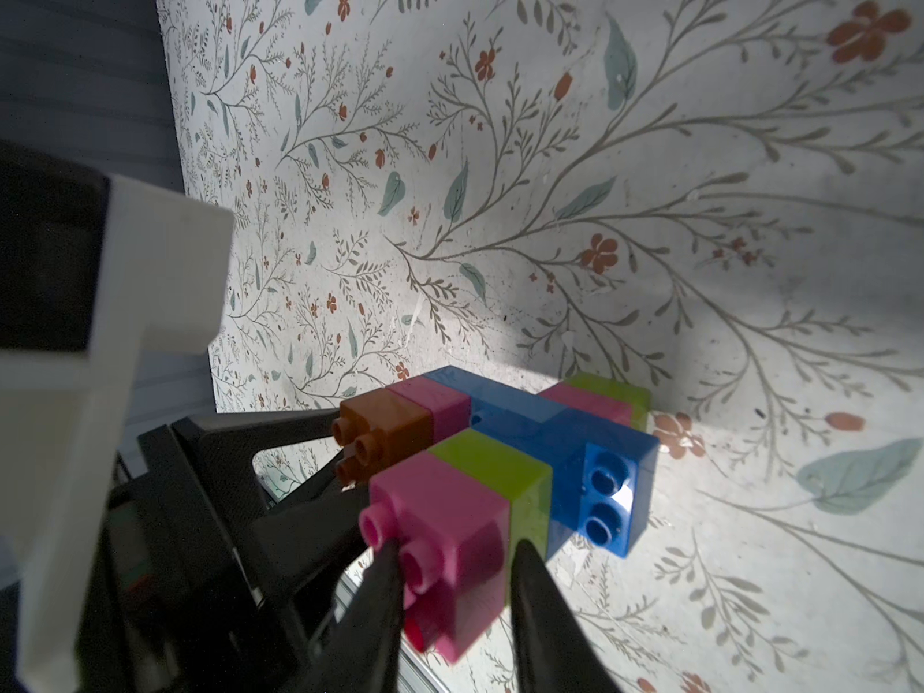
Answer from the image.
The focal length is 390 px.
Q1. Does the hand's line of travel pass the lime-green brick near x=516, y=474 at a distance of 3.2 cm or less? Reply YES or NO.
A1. YES

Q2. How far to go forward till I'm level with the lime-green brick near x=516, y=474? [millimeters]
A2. Roughly 14 mm.

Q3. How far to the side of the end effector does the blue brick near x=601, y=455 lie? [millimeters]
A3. About 40 mm right.

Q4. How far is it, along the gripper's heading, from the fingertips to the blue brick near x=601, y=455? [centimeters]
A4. The blue brick near x=601, y=455 is 2.7 cm ahead.

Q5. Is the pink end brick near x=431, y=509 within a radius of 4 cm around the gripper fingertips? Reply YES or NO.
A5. YES

